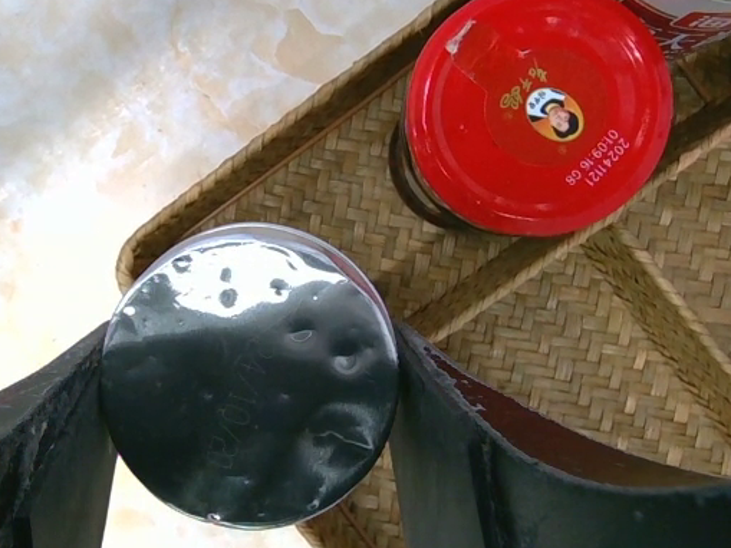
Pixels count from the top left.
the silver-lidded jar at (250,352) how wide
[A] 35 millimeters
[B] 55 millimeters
[B]
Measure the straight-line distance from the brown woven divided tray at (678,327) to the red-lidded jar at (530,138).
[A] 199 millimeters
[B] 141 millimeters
[B]
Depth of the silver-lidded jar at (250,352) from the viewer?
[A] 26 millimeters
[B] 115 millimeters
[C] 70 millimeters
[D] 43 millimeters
[B]
